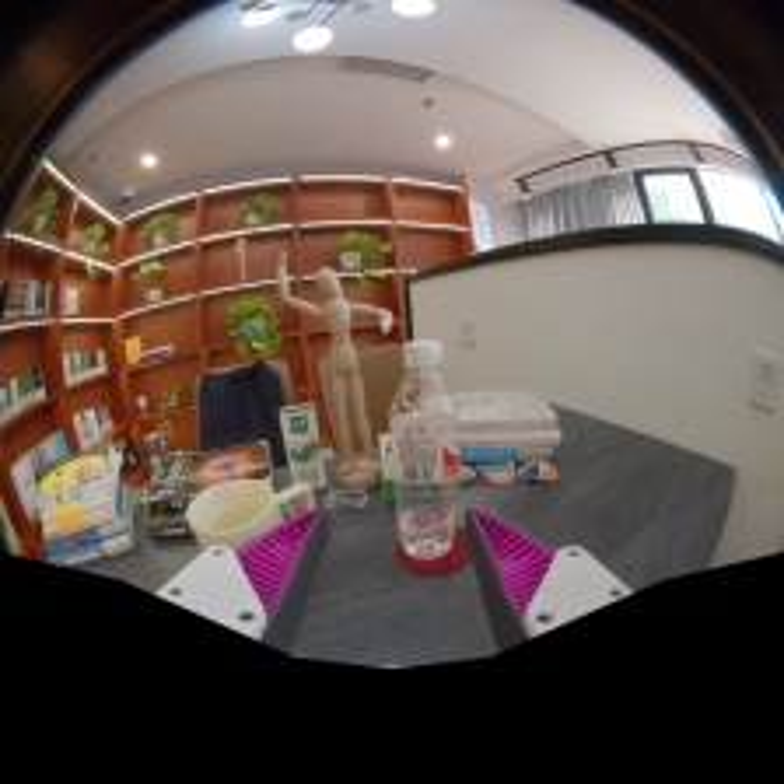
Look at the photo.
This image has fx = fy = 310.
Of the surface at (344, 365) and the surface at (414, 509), the surface at (414, 509) is lower.
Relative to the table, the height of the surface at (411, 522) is 0.057 meters.
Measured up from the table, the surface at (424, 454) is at 0.134 meters.
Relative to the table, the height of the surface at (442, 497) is 0.086 meters.
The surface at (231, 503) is 0.090 meters above the table.
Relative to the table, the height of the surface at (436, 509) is 0.073 meters.
